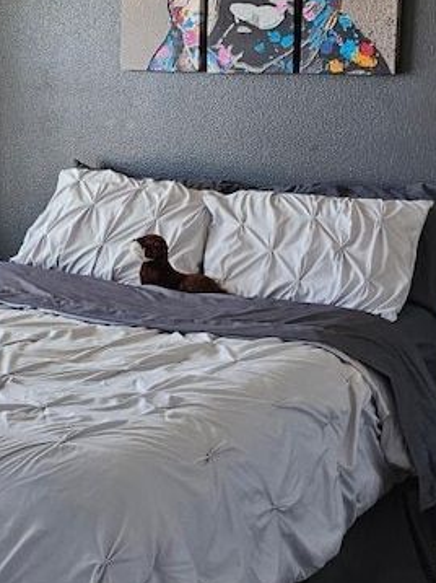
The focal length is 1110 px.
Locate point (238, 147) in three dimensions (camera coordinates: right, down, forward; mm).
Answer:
(74, -534, 4127)

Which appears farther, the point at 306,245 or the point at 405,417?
the point at 306,245

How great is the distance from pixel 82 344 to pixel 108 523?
1.02m

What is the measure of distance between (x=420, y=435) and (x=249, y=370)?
569 mm

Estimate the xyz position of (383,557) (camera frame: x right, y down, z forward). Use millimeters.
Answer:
(426, 691, 2999)

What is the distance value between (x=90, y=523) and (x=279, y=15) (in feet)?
7.86

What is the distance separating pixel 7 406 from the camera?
8.07ft

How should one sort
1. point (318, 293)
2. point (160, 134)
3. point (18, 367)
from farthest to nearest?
1. point (160, 134)
2. point (318, 293)
3. point (18, 367)

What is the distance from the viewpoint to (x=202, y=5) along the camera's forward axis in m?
4.06

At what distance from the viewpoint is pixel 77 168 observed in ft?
14.3

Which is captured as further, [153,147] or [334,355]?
[153,147]

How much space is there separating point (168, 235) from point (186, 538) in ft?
5.94

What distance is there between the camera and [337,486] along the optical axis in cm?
270

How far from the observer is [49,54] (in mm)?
4431

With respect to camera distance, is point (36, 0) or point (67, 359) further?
point (36, 0)

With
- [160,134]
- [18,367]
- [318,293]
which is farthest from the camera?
[160,134]

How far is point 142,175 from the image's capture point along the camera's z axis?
4.31 m

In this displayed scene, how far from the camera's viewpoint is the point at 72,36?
172 inches

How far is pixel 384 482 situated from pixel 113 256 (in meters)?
1.31

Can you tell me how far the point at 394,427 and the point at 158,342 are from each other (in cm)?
66

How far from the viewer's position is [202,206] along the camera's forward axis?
153 inches

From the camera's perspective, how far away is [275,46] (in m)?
3.95

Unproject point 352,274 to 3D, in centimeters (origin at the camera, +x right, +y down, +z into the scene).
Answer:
(41, -5, 346)
